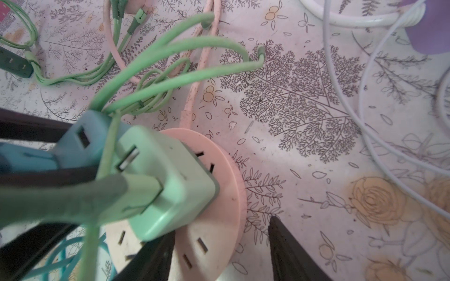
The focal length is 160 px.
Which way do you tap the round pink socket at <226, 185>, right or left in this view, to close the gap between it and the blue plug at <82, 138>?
left
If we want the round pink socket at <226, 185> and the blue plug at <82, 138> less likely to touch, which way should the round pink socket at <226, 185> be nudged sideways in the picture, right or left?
right
